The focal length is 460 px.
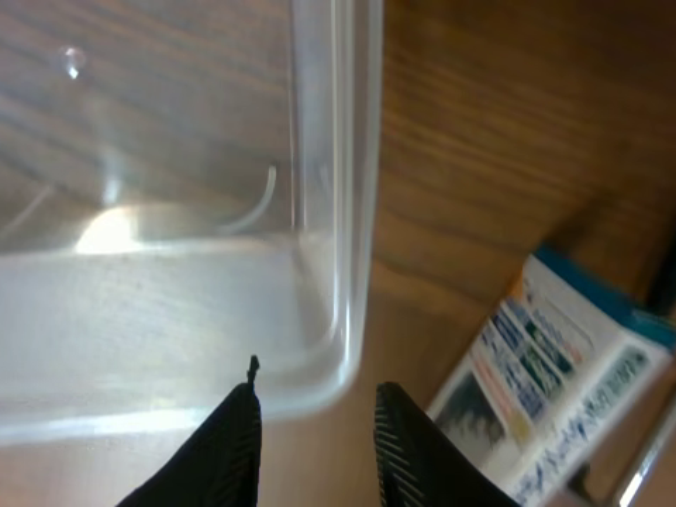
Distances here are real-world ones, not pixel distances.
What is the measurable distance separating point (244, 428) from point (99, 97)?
158 millimetres

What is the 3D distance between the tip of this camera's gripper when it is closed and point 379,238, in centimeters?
13.3

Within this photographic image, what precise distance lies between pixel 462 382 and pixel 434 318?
0.04 m

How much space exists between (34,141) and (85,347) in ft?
0.33

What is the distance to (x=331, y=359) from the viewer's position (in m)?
0.24

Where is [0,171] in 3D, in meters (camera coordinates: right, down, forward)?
(-0.143, -0.035, 0.185)

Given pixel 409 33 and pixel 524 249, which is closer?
pixel 409 33

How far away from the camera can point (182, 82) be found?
0.18 metres

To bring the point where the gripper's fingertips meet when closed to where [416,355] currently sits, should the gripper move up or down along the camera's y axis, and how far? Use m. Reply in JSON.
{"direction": "down", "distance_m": 0.020}

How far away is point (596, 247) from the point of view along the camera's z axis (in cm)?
23.5

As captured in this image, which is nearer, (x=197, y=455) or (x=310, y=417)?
(x=197, y=455)

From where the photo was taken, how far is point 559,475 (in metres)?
0.18

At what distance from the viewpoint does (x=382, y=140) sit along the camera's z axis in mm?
201

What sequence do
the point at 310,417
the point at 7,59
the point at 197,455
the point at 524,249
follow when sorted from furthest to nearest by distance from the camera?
the point at 310,417 > the point at 524,249 > the point at 7,59 > the point at 197,455

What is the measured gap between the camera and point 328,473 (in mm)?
275

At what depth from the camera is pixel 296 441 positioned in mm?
262

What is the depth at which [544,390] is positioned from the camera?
0.603 ft

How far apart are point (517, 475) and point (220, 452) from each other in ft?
0.51

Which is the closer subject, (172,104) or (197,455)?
(197,455)

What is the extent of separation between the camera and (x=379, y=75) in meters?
0.19

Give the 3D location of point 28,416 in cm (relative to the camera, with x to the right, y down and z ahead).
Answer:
(-16.5, 8.7, 23.4)

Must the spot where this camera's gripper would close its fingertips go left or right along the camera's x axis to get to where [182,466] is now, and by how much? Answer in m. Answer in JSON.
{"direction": "left", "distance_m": 0.017}

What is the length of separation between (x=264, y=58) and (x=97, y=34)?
6.4 centimetres

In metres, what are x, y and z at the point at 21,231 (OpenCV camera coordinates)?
(-0.141, -0.010, 0.196)

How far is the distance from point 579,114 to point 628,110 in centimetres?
2.3

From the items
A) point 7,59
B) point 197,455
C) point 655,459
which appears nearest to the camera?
point 197,455

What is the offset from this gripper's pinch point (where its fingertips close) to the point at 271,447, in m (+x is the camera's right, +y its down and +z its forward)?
(-0.034, 0.077, 0.166)
